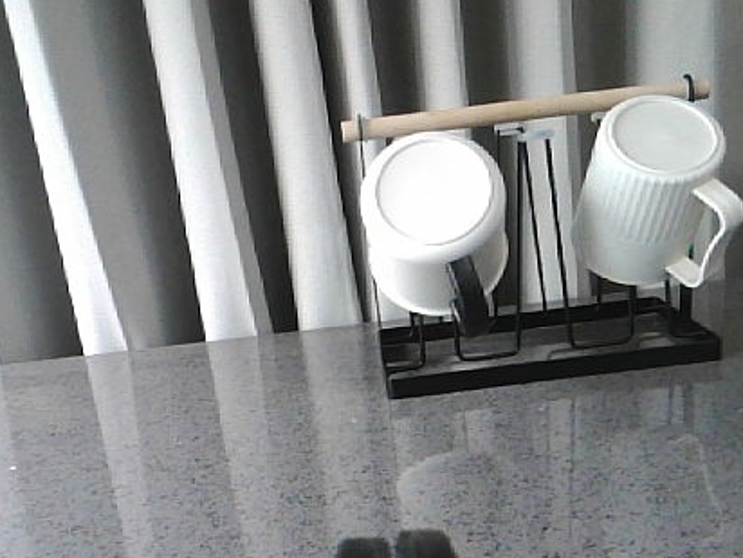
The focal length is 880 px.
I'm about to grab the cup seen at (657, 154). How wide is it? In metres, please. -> 0.100 metres
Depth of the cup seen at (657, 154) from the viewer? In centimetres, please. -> 53.9 centimetres
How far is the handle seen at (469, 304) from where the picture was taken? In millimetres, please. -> 537 millimetres
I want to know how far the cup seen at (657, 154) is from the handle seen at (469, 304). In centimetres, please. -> 14.6 centimetres
